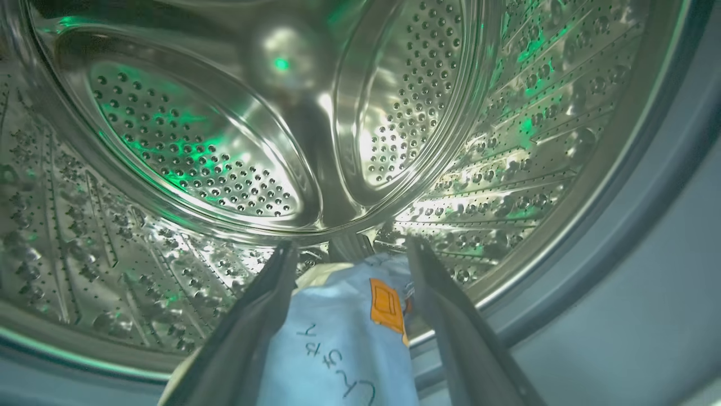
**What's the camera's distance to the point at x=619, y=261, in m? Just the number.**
0.123

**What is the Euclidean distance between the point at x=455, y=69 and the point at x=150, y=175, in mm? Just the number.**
442

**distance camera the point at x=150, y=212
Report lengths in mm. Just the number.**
354

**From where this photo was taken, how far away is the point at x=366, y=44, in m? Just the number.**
0.324

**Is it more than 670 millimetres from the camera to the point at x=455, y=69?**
Nope.

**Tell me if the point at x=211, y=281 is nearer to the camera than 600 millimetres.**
Yep.

